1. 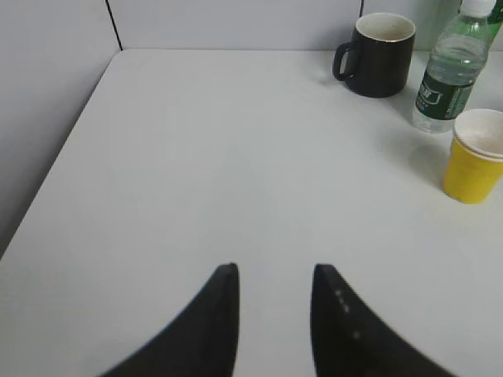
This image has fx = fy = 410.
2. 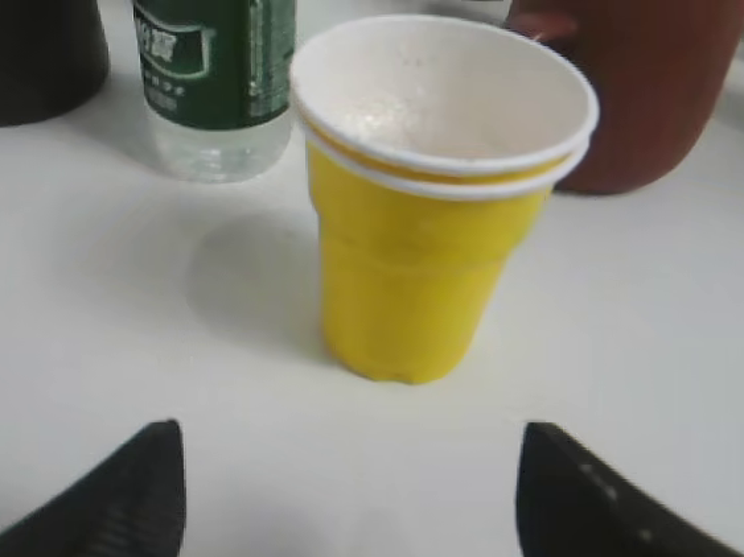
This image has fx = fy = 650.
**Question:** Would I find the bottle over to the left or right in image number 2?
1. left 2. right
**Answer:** 1

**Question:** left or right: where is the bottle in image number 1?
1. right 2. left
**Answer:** 1

